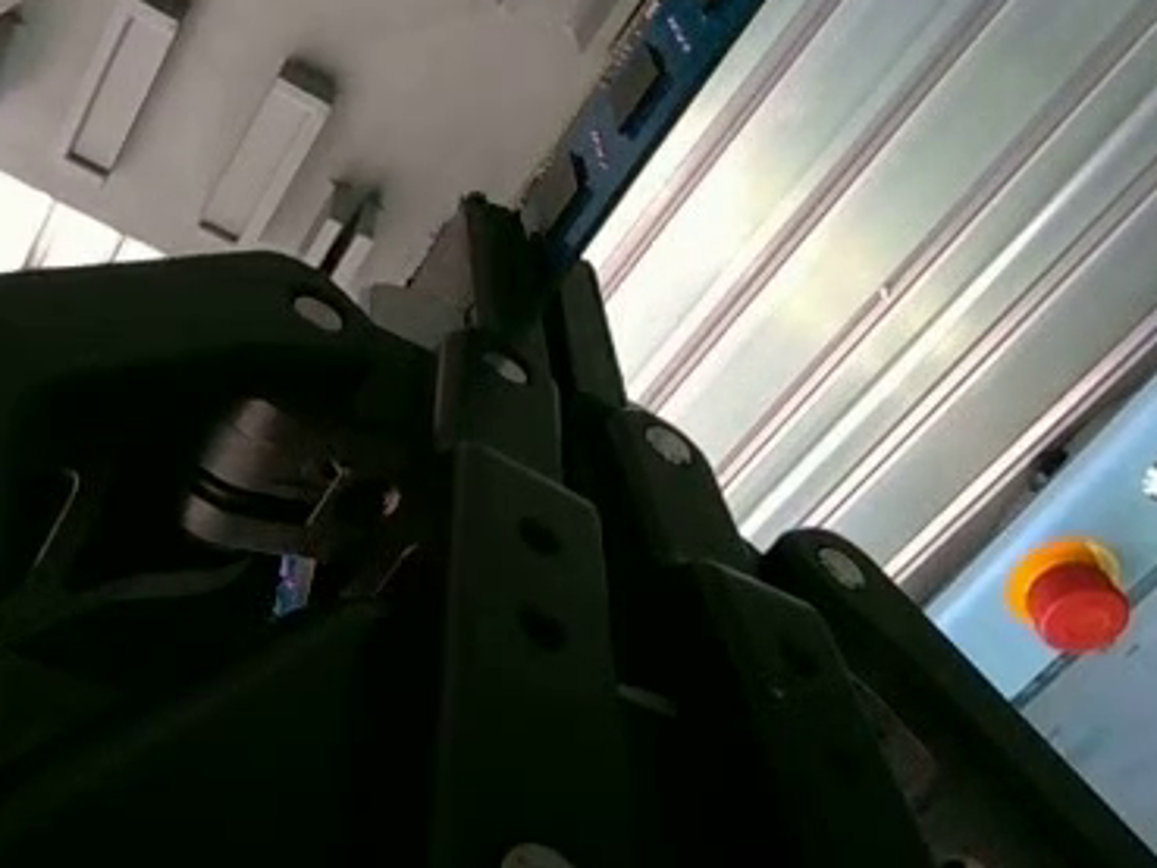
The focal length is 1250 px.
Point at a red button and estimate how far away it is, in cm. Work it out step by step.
Position in the image: (1077, 609)
Opposite edges: (1030, 607), (1130, 607)
Span in pixels = 1130 - 1030 = 100 px
Physical span ≈ 3.0 cm
Distance = focal length × physical span / span in pixels = 1250 × 3.0 / 100 = 37.5 cm
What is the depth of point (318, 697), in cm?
8.0
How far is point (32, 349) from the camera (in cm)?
9.3
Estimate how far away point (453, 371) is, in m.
0.119
